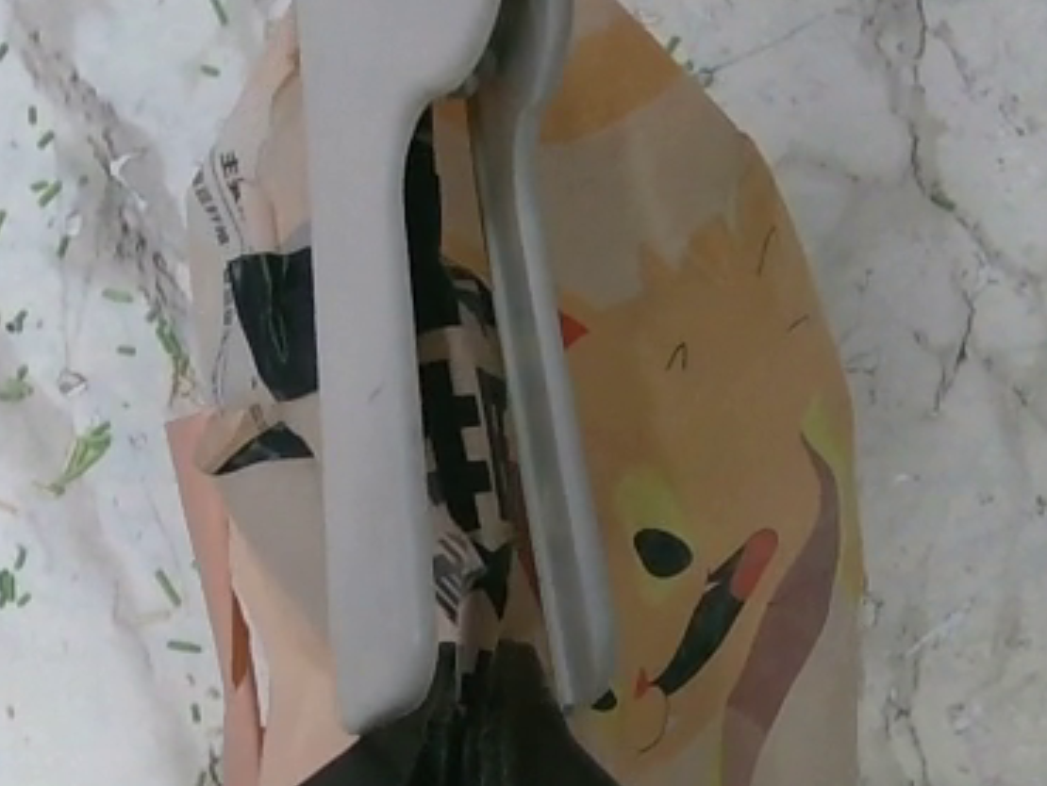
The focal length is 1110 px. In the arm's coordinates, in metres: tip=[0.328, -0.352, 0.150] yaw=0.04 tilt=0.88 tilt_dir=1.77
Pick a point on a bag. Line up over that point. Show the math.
Bag: pixel (703, 360)
Spot straight below the gripper: (597, 603)
Offset right in the picture ≈ 0.029 m
Offset up in the picture ≈ 0.044 m
Picture right, in the arm's axes = (cos(yaw), sin(yaw)) = (cos(0.04), sin(0.04)) = (0.999, 0.040)
Picture up, in the arm's axes = (-sin(yaw), cos(yaw)) = (-0.040, 0.999)
Move = offset right × picture right + offset up × picture up = 0.029 × (0.999, 0.040) + 0.044 × (-0.040, 0.999) = (0.027, 0.045) m
New position = tip + move = (0.328, -0.352) + (0.027, 0.045) = (0.355, -0.307) m
Distance to move = √(0.027² + 0.045²) = 0.052 m
Lined up already (within 0.02 m)? 0.052 ≥ 0.02, so no
